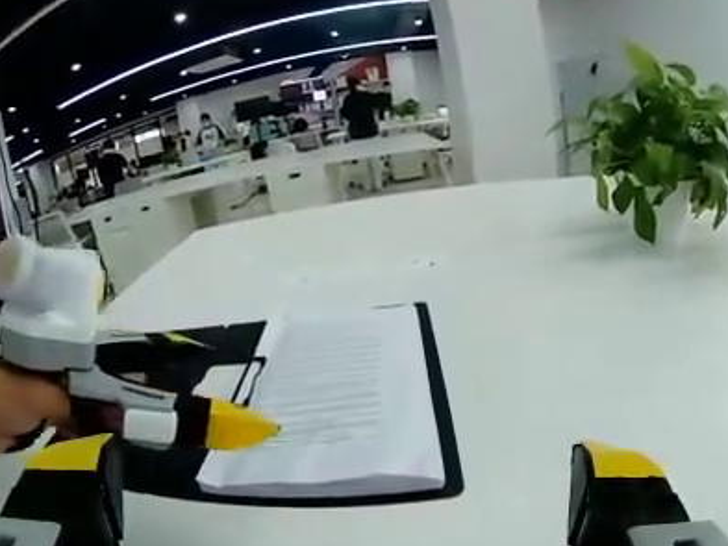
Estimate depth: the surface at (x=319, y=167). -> About 243.4cm.
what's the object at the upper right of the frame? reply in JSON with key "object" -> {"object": "potted plant"}
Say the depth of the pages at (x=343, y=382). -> About 40.2cm.
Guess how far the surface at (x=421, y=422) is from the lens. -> About 33.0cm.
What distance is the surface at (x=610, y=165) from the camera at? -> About 61.4cm.
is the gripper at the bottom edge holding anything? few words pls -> No, its jaws are open and empty.
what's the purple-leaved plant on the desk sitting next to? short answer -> Leaves are green, not purple; it's near the wall.
